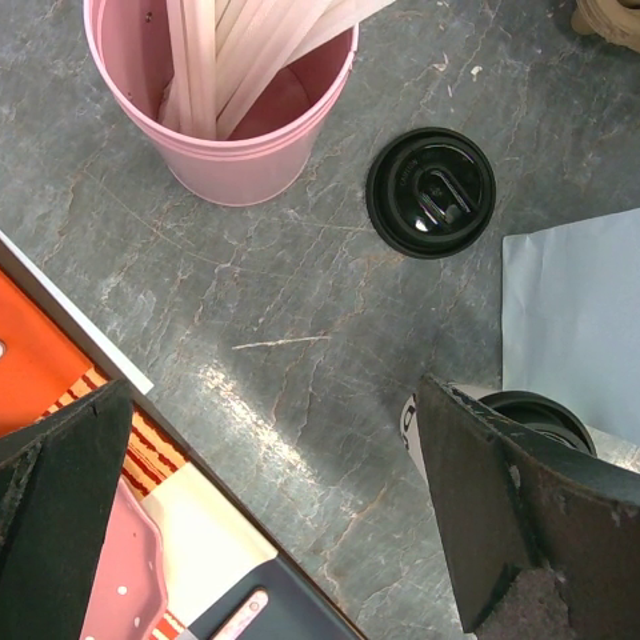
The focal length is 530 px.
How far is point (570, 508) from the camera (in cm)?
7.1
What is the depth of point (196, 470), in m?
0.365
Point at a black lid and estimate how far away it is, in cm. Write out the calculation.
Pixel: (432, 180)
Edges: (431, 128), (431, 258)
Size in the image = 258 − 128 = 130 px
Real size ≈ 8.8 cm
Distance from the camera = focal length × real size ÷ size in the image = 530 × 8.8 ÷ 130 = 35.9 cm
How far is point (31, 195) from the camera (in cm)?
35.3
